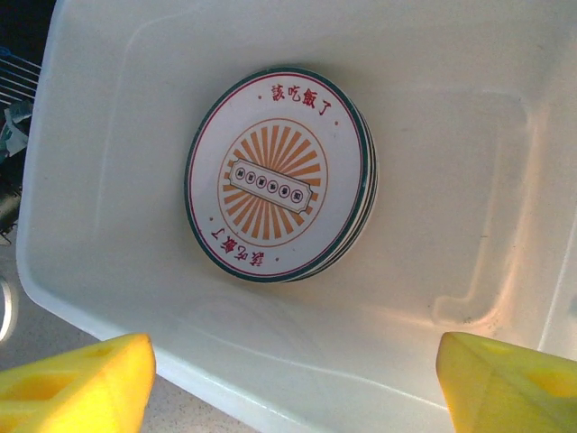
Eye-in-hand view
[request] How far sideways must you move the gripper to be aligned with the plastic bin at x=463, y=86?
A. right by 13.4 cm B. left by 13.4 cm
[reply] A
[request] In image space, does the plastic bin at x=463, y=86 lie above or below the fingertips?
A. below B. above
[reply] B
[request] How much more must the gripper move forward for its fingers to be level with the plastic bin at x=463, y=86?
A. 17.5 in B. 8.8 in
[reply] B
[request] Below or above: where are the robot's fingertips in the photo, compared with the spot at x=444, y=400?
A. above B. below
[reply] A
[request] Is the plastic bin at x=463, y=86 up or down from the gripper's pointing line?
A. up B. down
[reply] A
